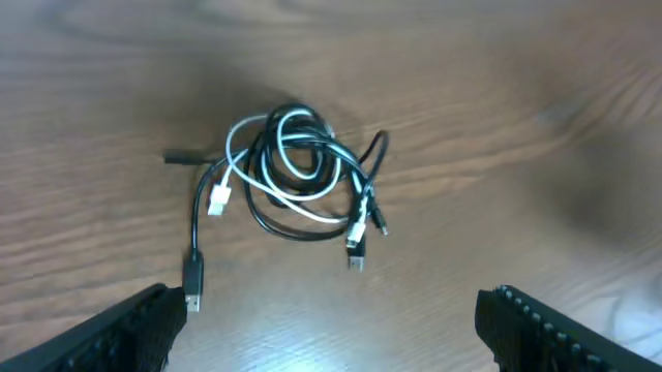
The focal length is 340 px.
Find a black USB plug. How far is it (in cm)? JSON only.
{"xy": [193, 262], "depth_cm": 26.7}
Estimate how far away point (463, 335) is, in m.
0.320
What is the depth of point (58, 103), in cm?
27.0
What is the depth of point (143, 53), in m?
0.296
